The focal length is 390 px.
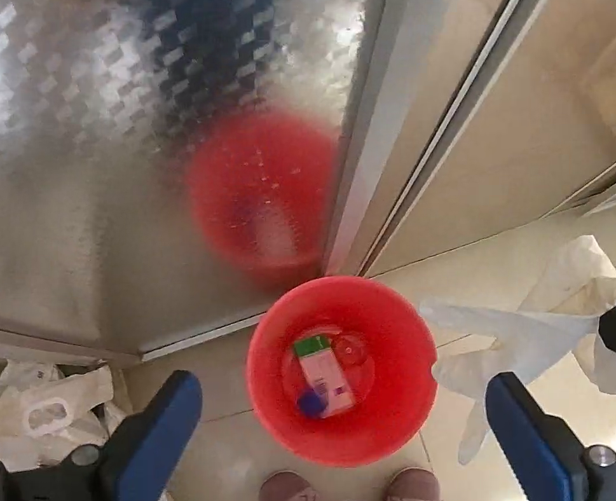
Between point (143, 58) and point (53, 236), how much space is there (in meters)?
0.119

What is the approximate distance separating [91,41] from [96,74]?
0.045ft

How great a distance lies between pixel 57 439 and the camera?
352 millimetres

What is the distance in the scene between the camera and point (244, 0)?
3.52 inches

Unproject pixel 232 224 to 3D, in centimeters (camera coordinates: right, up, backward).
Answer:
(-4.8, 1.7, -24.6)

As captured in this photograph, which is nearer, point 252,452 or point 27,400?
point 27,400

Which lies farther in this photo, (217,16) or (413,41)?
(413,41)

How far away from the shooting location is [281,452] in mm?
544

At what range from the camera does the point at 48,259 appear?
18.6 centimetres

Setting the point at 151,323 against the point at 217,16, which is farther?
the point at 151,323

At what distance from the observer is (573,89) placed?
19.2 centimetres

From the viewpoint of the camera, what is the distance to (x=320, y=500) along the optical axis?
51.1 centimetres

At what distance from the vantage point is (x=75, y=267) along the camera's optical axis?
213 mm

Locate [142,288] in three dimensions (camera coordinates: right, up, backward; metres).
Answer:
(-0.135, -0.030, -0.295)

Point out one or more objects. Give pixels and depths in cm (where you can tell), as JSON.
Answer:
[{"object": "glove", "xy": [519, 329]}, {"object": "blue cap", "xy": [311, 402], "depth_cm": 48.6}, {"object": "red bucket", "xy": [341, 370], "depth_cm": 50.4}]

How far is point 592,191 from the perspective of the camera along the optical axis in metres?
0.592

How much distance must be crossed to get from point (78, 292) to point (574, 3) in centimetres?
33.9

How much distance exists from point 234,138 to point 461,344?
56.4cm
